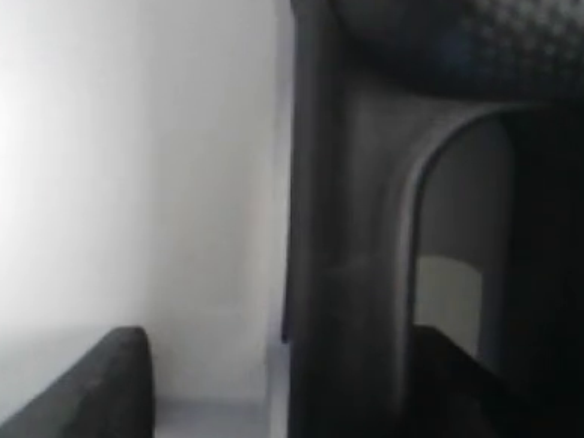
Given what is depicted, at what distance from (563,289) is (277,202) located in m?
0.045

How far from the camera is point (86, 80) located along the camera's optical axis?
4.47 inches

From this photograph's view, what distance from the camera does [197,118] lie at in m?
0.118

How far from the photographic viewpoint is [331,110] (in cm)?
8.6

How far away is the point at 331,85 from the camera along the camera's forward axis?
86 millimetres

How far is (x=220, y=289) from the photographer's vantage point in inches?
4.87

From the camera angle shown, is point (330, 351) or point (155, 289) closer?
point (330, 351)

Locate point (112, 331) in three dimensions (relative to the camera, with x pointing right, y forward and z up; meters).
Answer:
(-0.028, 0.114, -0.017)

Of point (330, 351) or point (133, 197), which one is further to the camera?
point (133, 197)

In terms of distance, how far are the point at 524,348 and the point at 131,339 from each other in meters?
0.062

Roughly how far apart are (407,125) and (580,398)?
0.153 feet

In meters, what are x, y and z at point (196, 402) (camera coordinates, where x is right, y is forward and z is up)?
(-0.016, 0.127, -0.032)

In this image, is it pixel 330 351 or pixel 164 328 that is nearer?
pixel 330 351

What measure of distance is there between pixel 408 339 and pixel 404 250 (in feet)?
0.037

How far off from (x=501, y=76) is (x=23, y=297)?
0.272ft

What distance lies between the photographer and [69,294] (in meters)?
0.120

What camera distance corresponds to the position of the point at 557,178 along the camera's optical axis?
108 millimetres

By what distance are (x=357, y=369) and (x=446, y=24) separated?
43 millimetres

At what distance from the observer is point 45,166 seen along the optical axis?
0.377 ft

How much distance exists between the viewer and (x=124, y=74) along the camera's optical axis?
0.375 ft

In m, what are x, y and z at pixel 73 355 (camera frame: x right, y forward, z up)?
(-0.036, 0.122, -0.023)
